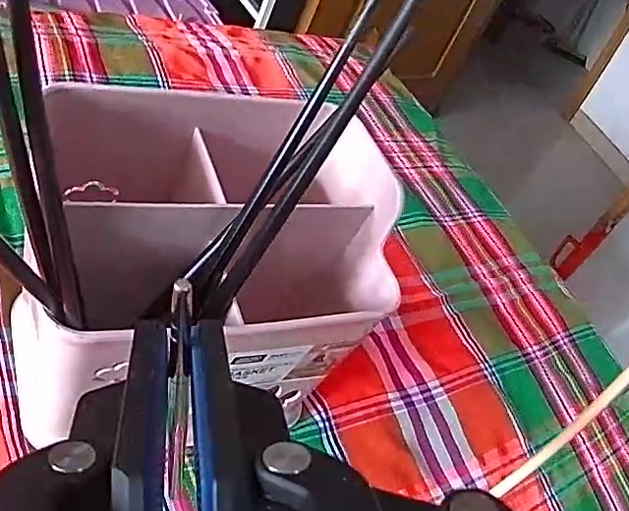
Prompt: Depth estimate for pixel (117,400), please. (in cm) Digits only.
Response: 9.5

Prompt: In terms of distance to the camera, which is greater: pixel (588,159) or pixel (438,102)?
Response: pixel (588,159)

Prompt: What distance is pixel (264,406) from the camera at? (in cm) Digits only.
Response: 9.8

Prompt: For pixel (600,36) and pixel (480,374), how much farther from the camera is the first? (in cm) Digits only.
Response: 322.3

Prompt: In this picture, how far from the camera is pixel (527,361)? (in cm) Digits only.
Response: 43.7

